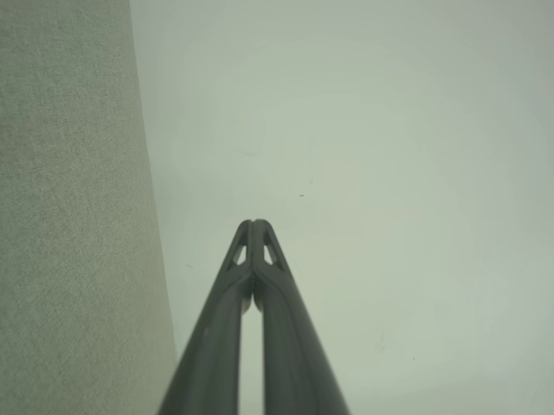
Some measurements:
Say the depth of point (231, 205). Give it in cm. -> 56.8
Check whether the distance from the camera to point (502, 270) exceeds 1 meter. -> no
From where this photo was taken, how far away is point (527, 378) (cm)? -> 79.5
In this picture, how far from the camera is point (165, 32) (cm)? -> 43.1
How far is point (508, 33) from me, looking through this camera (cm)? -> 44.1
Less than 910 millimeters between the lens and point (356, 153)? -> yes
